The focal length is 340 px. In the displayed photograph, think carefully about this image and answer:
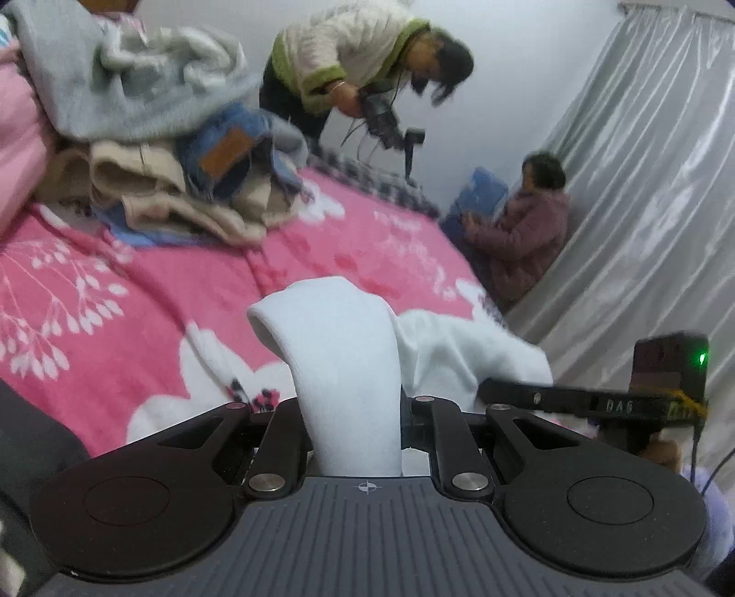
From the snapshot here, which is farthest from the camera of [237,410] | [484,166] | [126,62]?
[484,166]

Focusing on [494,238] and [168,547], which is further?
[494,238]

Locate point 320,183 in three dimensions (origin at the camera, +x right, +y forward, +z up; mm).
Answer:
(-113, 774, 287)

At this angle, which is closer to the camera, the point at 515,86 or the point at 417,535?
the point at 417,535

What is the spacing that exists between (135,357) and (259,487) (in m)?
0.227

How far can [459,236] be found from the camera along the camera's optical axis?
59.72 inches

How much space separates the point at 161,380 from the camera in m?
0.223

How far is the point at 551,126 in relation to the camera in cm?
163.1

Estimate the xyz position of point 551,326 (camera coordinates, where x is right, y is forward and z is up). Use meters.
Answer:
(0.832, 1.418, -0.093)

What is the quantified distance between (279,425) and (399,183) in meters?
1.051

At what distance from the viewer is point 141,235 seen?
312 millimetres

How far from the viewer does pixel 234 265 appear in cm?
37.8

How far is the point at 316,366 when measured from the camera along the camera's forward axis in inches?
3.43

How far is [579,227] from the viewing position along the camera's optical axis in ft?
4.455

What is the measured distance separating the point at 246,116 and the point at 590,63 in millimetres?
2179

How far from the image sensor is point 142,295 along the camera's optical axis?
0.268m

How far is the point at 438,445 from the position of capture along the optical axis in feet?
0.243

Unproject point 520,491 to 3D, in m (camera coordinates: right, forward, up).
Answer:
(0.029, 0.055, -0.036)

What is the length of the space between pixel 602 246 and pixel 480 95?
1.008 metres

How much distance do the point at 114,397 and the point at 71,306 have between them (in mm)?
99

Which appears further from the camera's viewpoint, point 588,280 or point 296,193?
point 588,280

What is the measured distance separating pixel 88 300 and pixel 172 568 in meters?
0.288

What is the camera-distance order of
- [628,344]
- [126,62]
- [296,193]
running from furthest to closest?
[628,344] → [296,193] → [126,62]
